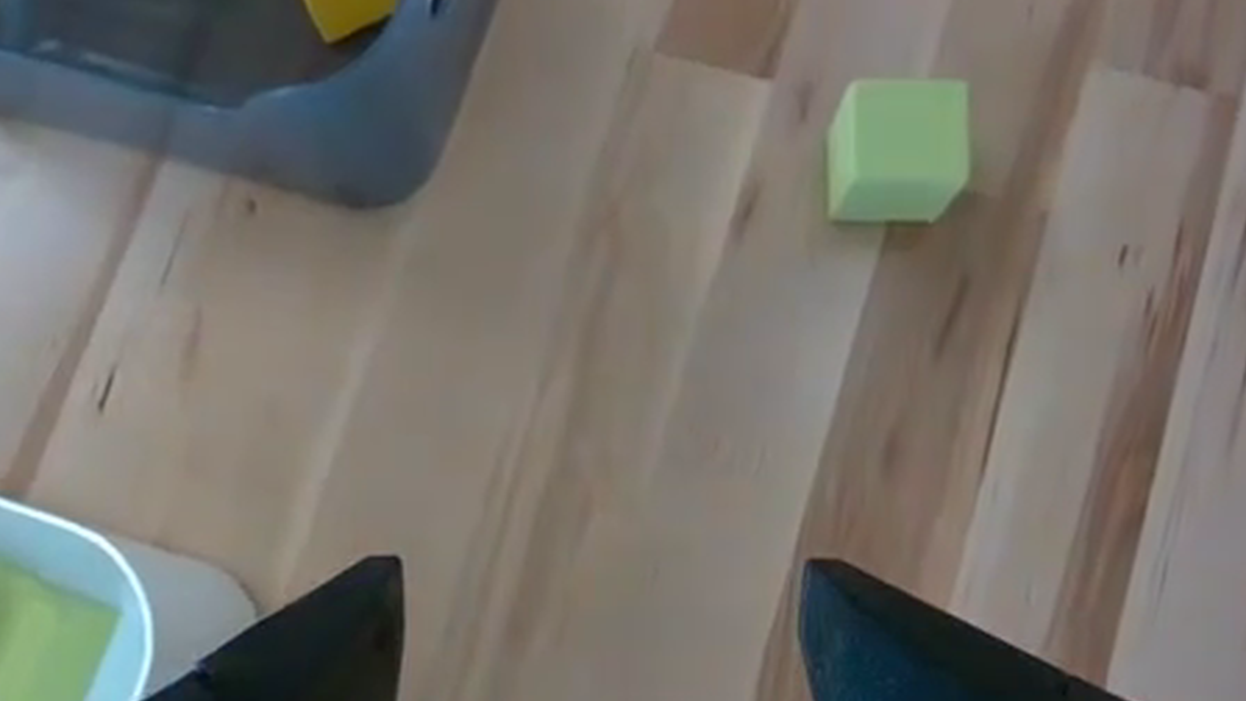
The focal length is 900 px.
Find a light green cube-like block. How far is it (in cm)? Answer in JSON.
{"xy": [902, 143], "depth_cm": 24.1}
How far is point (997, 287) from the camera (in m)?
0.26
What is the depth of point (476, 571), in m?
0.26
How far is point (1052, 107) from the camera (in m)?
0.27
